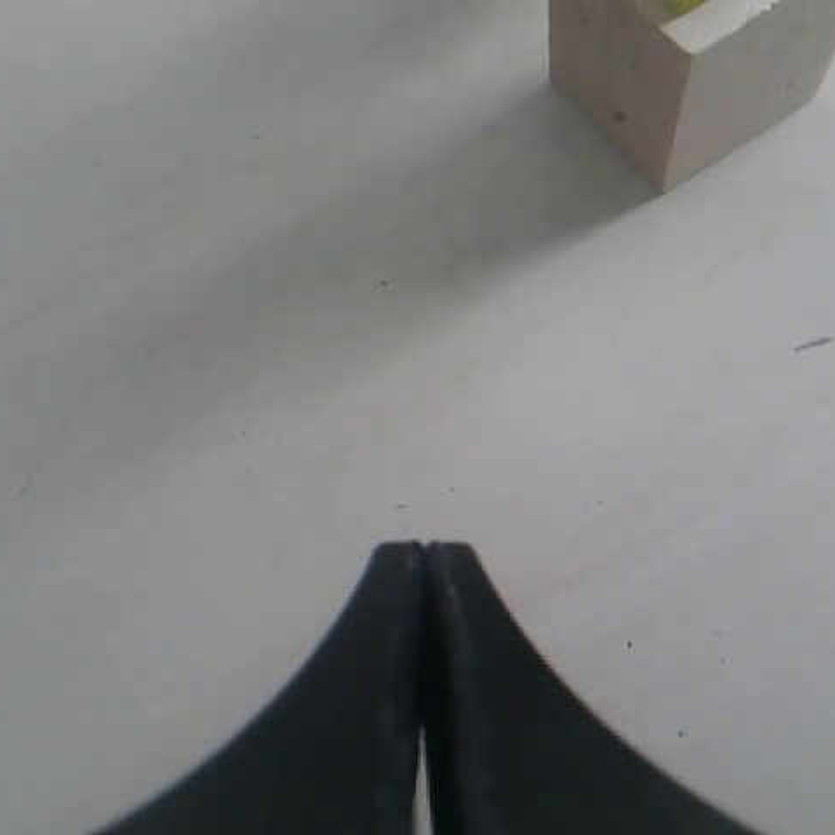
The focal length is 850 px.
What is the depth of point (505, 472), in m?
0.315
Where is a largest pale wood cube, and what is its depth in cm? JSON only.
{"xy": [682, 87], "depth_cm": 29.4}
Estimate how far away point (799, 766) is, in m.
0.266
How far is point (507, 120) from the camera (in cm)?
37.5
